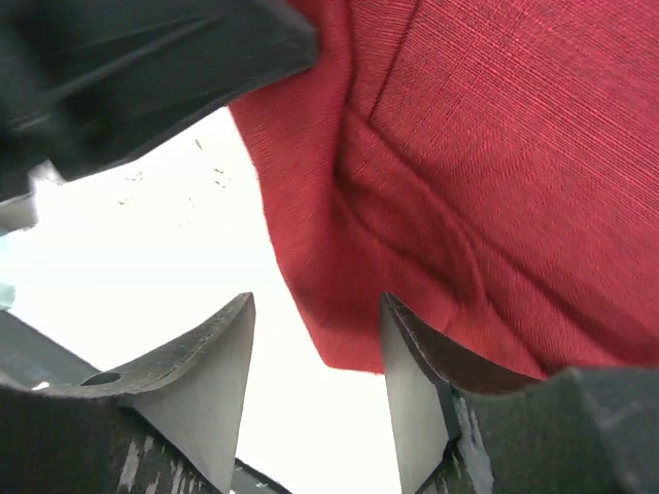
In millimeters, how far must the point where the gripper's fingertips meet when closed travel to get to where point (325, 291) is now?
25

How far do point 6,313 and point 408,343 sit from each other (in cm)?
38.7

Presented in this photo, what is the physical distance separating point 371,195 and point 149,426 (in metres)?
0.122

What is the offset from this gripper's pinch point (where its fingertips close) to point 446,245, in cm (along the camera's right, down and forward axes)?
(5.2, -2.1, 1.5)

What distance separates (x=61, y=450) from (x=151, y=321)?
24.0cm

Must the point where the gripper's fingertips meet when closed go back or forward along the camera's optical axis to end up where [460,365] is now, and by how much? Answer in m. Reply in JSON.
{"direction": "back", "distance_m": 0.068}

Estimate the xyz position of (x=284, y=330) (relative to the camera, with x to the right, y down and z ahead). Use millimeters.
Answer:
(-27, 46, 229)

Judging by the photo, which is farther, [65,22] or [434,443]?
[65,22]

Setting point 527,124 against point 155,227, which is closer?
point 527,124

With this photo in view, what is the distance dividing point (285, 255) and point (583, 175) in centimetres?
11.4

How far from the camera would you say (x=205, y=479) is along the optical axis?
0.092 m

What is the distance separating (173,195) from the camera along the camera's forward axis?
20.8cm

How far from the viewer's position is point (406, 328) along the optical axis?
0.106m

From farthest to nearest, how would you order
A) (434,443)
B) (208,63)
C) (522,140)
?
(522,140)
(208,63)
(434,443)

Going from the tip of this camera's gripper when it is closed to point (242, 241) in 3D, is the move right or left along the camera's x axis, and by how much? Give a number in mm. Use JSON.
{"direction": "left", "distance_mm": 40}

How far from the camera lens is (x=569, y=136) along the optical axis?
0.438 feet

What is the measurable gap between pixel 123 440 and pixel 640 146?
0.520ft

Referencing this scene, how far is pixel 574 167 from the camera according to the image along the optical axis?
0.451 ft

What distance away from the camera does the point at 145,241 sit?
23.3 centimetres

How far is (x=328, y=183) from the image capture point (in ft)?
0.531

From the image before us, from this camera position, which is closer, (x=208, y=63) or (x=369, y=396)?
(x=208, y=63)

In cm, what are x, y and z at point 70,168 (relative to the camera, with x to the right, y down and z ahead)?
(-6.9, -2.1, 10.6)

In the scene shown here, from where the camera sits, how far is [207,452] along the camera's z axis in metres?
0.093

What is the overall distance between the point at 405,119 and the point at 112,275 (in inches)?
8.38

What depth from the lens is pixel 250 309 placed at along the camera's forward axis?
14.4cm

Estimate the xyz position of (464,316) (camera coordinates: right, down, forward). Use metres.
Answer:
(0.056, 0.028, 0.170)

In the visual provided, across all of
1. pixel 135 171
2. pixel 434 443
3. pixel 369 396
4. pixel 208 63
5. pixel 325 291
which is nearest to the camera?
pixel 434 443
